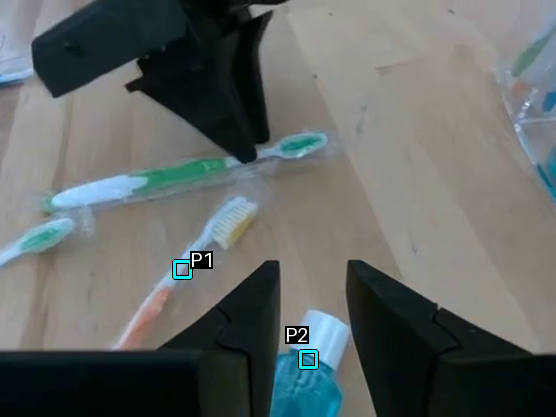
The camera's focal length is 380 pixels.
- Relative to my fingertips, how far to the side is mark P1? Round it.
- 6 cm left
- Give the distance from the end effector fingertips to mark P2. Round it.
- 6 cm
